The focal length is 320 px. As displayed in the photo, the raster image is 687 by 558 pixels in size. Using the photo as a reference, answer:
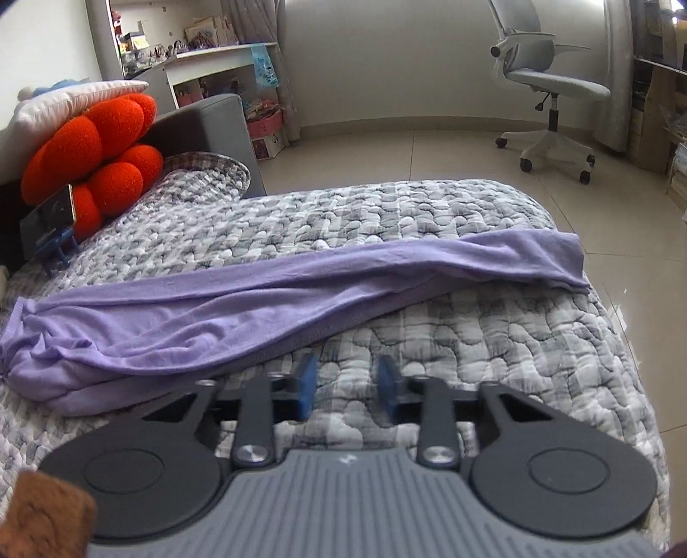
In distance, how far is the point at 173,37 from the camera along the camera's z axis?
1.21 meters

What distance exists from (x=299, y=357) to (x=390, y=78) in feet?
6.58

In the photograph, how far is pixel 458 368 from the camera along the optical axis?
6.31 inches

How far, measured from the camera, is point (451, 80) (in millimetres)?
1589

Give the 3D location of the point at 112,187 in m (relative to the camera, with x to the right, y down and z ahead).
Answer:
(-0.438, -0.183, 0.464)

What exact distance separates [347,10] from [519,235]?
2016 millimetres

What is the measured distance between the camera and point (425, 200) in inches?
11.82

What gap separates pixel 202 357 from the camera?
0.17m

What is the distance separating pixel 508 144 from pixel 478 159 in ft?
0.97

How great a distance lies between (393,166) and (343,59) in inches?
35.62

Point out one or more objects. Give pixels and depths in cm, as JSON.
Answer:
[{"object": "white office chair", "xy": [558, 82], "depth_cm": 91.3}, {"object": "quilt", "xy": [494, 344], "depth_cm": 16.7}]

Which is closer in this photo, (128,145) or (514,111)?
(128,145)

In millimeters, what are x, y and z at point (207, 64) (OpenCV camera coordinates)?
(-604, -968, 1062)

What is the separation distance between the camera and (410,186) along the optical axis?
13.41 inches

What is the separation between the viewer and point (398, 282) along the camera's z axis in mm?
201

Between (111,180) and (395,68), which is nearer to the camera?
(111,180)

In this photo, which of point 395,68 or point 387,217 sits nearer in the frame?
point 387,217

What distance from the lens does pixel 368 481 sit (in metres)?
0.05
